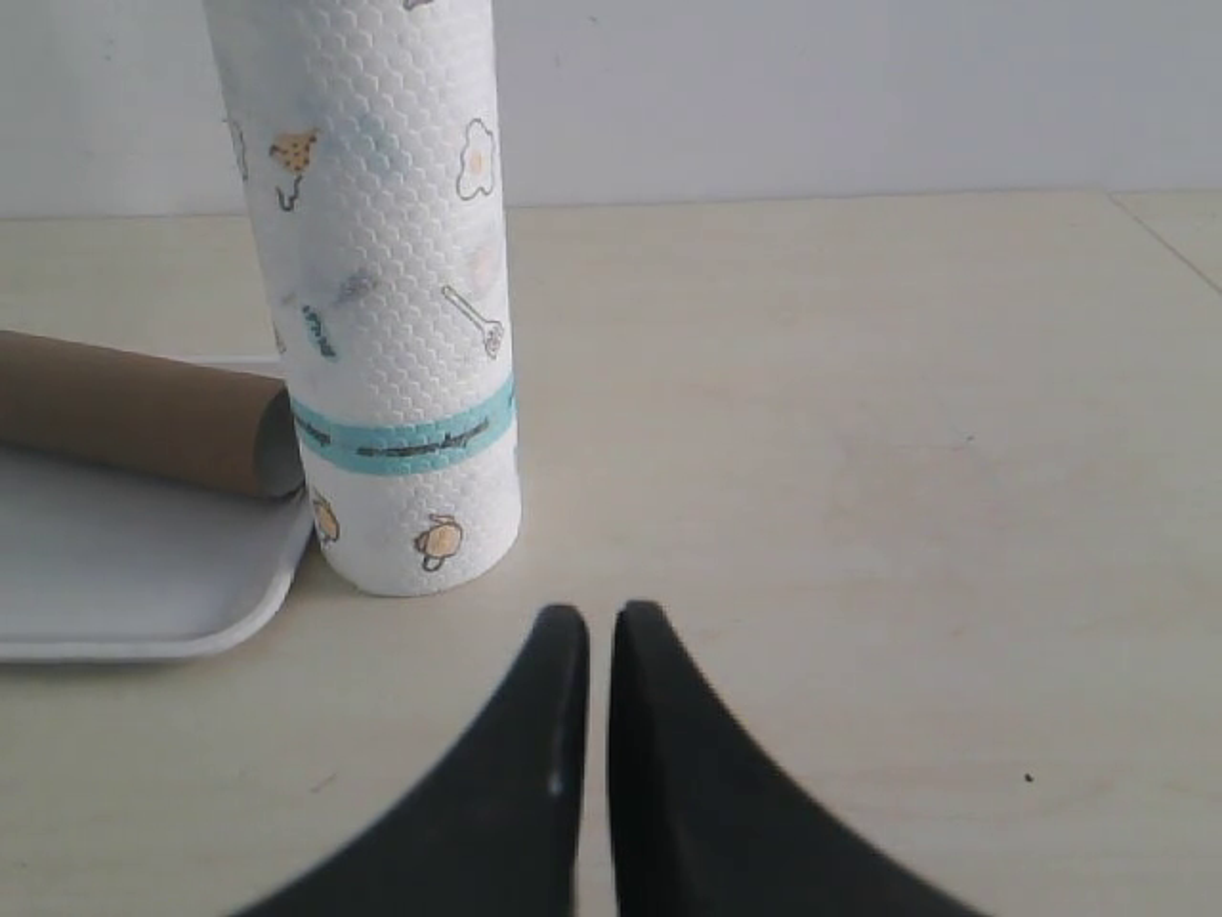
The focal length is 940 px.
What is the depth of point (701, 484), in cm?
42.3
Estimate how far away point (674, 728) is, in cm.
8.6
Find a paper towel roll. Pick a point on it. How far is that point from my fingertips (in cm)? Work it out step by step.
Where the fingertips would meet: pixel (603, 669), depth ≈ 12.0 cm
Paper towel roll: pixel (358, 100), depth ≈ 26.3 cm
Forward = object depth − fingertip depth = 26.3 − 12.0 = 14.3 cm
Right of the fingertips ≈ -6.9 cm
Down from the fingertips ≈ -12.1 cm
Distance = √(forward² + right² + down²) = √(14.3² + (-6.9)² + (-12.1)²) = 20.0 cm
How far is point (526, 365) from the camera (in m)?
0.510
